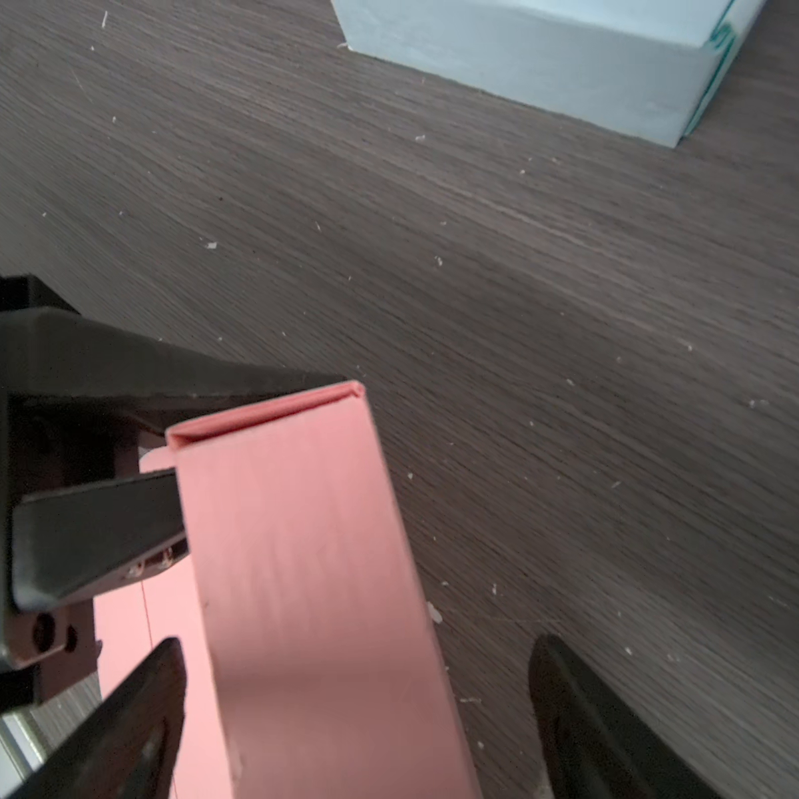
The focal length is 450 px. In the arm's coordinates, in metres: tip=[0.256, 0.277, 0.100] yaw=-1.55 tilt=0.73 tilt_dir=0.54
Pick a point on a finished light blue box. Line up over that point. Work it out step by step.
Finished light blue box: at (623, 64)
Going straight down, the gripper lands at: (356, 659)
Offset right in the image: about 0.068 m
Offset up in the image: about 0.154 m
Image right, in the arm's axes = (cos(yaw), sin(yaw)) = (cos(-1.55), sin(-1.55)) = (0.021, -1.000)
Image up, in the arm's axes = (-sin(yaw), cos(yaw)) = (1.000, 0.021)
Move = offset right * image right + offset up * image up = 0.068 * (0.021, -1.000) + 0.154 * (1.000, 0.021) = (0.155, -0.065) m
Goal = tip + move = (0.256, 0.277) + (0.155, -0.065) = (0.411, 0.212) m
Length of the move = sqrt(0.155^2 + (-0.065)^2) = 0.168 m
Lined up already (within 0.02 m)? 0.168 >= 0.02, so no
